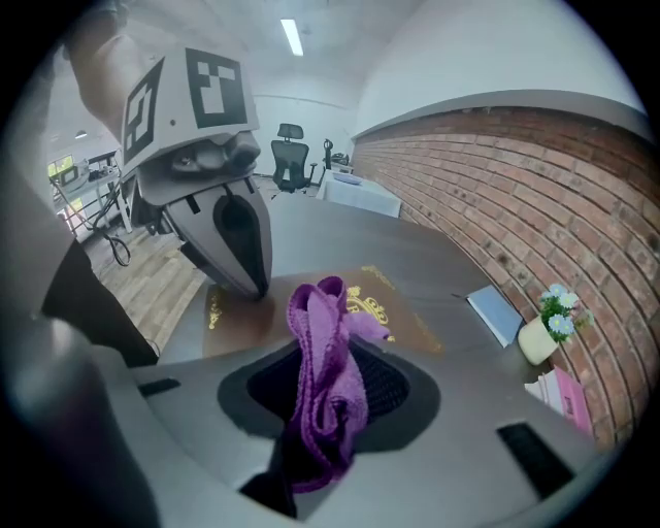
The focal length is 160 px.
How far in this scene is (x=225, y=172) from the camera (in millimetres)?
101

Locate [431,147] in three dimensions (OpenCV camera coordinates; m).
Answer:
(0.693, -0.754, 0.793)

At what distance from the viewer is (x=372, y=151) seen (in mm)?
1958

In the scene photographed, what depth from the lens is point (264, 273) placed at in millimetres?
141

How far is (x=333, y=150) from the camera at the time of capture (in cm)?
327.9

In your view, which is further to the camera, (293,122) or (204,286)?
(293,122)

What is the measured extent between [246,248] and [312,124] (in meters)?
4.253

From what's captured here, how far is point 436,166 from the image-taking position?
0.757 metres

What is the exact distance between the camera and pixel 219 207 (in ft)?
0.337

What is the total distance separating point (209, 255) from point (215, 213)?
0.032m

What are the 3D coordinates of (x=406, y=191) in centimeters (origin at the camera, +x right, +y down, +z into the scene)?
(60.8, -53.5, 107.0)

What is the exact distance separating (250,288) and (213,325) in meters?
0.048

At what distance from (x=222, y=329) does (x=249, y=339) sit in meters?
0.026

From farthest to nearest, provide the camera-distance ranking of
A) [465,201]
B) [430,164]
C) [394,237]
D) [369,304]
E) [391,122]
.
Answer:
[391,122]
[430,164]
[465,201]
[394,237]
[369,304]

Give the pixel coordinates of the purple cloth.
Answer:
[324,361]

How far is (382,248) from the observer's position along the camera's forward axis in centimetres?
38.7

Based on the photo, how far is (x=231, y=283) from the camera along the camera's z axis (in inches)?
4.43

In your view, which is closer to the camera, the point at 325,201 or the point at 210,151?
the point at 210,151
